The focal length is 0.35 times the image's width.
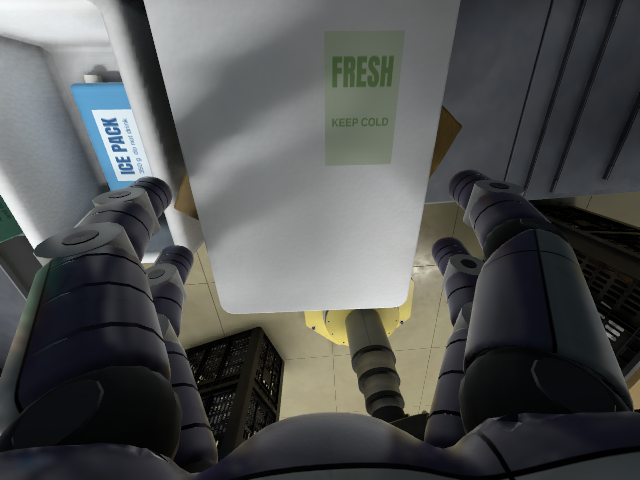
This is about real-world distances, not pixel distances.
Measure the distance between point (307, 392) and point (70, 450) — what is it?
1.88 metres

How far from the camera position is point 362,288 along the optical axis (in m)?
0.24

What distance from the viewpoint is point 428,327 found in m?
1.42

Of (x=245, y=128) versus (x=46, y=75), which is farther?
(x=46, y=75)

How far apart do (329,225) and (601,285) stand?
106.2 cm

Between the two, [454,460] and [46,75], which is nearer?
[454,460]

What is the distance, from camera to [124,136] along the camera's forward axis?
12.85 inches

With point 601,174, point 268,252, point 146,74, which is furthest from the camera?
point 601,174

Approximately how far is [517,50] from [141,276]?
1.663 ft

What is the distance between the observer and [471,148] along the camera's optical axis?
0.40 meters

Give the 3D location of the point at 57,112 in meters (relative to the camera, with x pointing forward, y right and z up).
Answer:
(0.320, -0.342, 0.166)

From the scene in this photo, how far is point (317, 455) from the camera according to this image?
3.4 centimetres

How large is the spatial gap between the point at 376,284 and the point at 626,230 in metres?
1.21

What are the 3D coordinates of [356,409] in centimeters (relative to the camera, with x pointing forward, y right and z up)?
(174.8, 26.0, -120.7)

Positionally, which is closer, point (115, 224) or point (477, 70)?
point (115, 224)

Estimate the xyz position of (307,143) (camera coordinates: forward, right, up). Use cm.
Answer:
(17.8, -0.9, 7.0)

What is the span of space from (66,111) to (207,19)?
335 millimetres

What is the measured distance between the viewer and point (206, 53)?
153 mm

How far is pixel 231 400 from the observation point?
3.368ft

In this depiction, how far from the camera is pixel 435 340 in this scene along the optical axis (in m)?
1.47

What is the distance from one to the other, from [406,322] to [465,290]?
1370mm

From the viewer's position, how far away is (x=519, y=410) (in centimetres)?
4.7

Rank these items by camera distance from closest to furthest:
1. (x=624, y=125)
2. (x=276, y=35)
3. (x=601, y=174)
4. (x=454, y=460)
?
(x=454, y=460)
(x=276, y=35)
(x=624, y=125)
(x=601, y=174)
